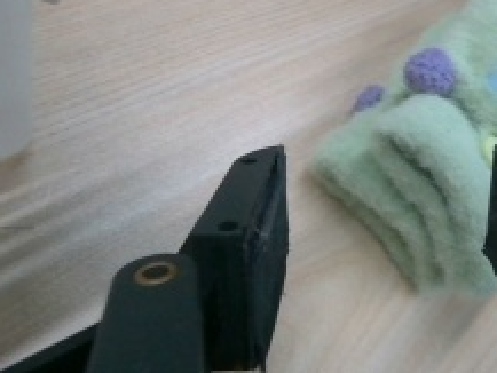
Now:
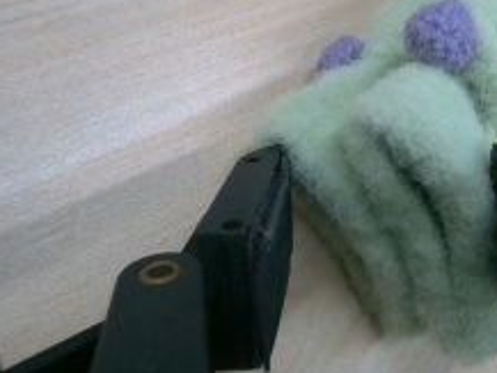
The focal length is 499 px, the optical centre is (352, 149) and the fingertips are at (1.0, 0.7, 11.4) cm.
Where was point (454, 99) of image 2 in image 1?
[448, 112]
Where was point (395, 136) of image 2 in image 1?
[398, 136]
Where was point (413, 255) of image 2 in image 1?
[430, 217]
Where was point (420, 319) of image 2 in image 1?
[441, 265]
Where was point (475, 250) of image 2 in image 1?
[472, 214]
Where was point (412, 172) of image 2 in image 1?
[417, 160]
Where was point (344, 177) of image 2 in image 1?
[375, 178]
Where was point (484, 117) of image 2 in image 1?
[475, 122]
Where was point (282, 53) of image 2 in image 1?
[329, 99]
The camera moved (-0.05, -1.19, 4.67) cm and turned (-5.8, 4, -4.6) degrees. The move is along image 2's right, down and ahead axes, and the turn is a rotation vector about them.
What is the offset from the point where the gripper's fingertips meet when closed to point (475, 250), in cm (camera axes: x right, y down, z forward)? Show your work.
In image 1: (472, 214)
Lens distortion: small
Without the rotation = (472, 214) rotated by (5.8, -4, 4.6) degrees = (431, 170)
Disparity in y = 170 - 250 = -80 px
Pixels from centre = 170 - 149 = 21 px
Depth = (focal length · move down - pixels from centre · move ahead) / disparity = (499 · (-1.19) - 21 · 4.67) / (-80) = (-593.81 - 98.07) / (-80) = -691.88 / (-80) = 8.6 cm
Right of the camera = (x - centre x) · depth / focal length = (475 - 352) · 8.6 / 499 = 2.1 cm
Down from the camera = (y - centre y) · depth / focal length = (250 - 149) · 8.6 / 499 = 1.7 cm
From the fingertips = (right, down, depth) - fingertips = (2.1, 1.7, 8.6) - (1.0, 0.7, 11.4) = (1.1, 1.0, -2.8) cm
Between the fingers? maybe
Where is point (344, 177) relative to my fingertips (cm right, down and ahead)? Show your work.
In image 1: (375, 178)
Lens distortion: small
Without the rotation = (375, 178) rotated by (5.8, -4, 4.6) degrees = (340, 128)
Disparity in y = 128 - 177 = -49 px
Pixels from centre = 128 - 149 = -21 px
Depth = (focal length · move down - pixels from centre · move ahead) / disparity = (499 · (-1.19) - (-21) · 4.67) / (-49) = (-593.81 - (-98.07)) / (-49) = -495.74 / (-49) = 10.1 cm
Right of the camera = (x - centre x) · depth / focal length = (344 - 352) · 10.1 / 499 = -0.2 cm
Down from the camera = (y - centre y) · depth / focal length = (177 - 149) · 10.1 / 499 = 0.6 cm
From the fingertips = (right, down, depth) - fingertips = (-0.2, 0.6, 10.1) - (1.0, 0.7, 11.4) = (-1.2, -0.1, -1.3) cm
Between the fingers? yes
